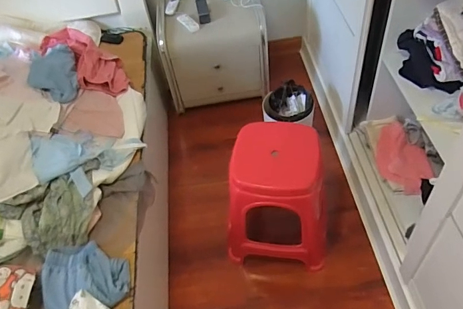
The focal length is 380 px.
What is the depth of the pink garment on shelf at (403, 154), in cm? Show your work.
Edges: (383, 126), (429, 179)
Physical span ≈ 26.0 cm
Span in the image = √((429 − 383)² + (179 − 126)²) = 70 px
Depth = focal length × physical span / span in the image = 380 × 26.0 / 70 = 141.1 cm
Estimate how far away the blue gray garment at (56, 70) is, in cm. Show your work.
Edges: (60, 44), (60, 103)
Physical span ≈ 21.5 cm
Span in the image = 103 − 44 = 59 px
Depth = focal length × physical span / span in the image = 380 × 21.5 / 59 = 138.5 cm
